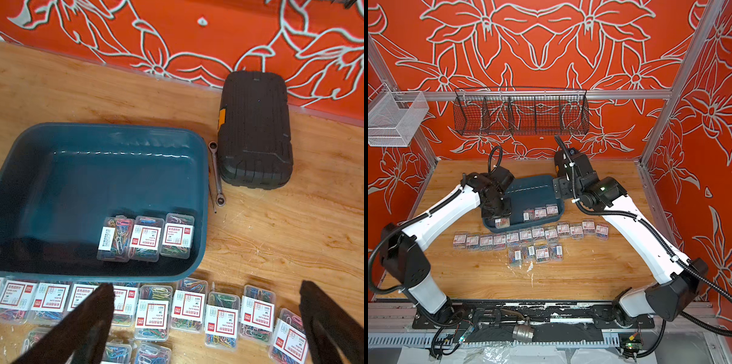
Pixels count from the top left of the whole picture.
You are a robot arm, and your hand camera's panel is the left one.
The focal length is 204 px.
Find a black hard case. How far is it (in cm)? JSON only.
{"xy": [255, 132], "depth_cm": 40.1}
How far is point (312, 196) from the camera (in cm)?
42.7
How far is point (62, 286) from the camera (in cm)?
32.8
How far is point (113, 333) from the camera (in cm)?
32.8
